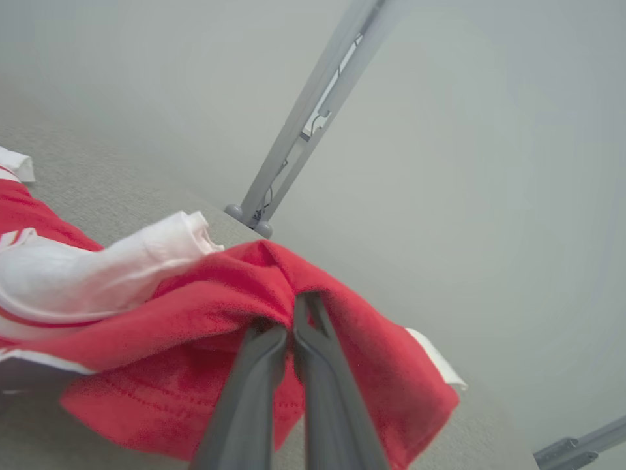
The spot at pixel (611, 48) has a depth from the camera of 20 inches.
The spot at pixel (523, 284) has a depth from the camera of 26 inches.
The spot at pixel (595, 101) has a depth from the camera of 21 inches.
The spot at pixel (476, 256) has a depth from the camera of 26 inches.
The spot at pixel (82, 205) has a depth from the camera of 9 inches.
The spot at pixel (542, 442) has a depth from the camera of 31 inches.
